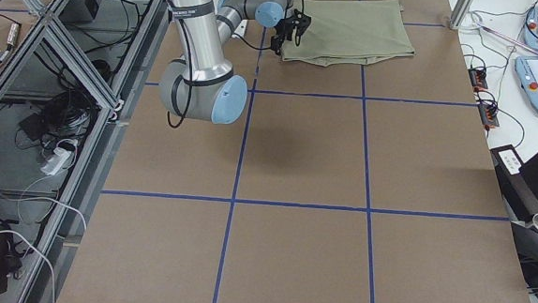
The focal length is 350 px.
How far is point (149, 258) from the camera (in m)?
0.93
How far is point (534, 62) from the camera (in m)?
1.45
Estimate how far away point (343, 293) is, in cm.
88.5
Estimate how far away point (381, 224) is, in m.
0.98
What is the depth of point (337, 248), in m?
0.94
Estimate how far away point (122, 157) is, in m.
1.10
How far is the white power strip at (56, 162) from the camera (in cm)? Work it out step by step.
Endpoints: (48, 174), (65, 150)
True size: about 16.1 cm
Apparent size = sqrt((65 - 48)^2 + (174 - 150)^2) = 29 px
Depth = focal length * true size / apparent size = 350 * 16.1 / 29 = 194.3 cm
